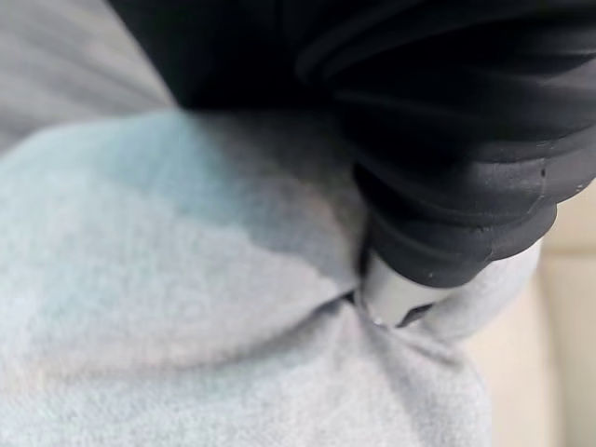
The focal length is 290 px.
Would you say pixel (488, 147) sits under 15 centimetres away from the camera? Yes or no? yes
Tell me how far into the scene pixel (401, 17) sits, measured from the camera. Maybe 5.2 centimetres.
Not the pixel distance, the real one: how far is pixel (507, 129) from pixel (527, 155)? About 1.0 centimetres, straight-line.
Camera-to-pixel (483, 155) range? About 6.3 centimetres.
What depth would a depth sensor at the camera report for pixel (507, 129)? The camera is 5.8 centimetres from pixel (507, 129).
Find the depth of pixel (512, 180). I'd say 6.4 centimetres.
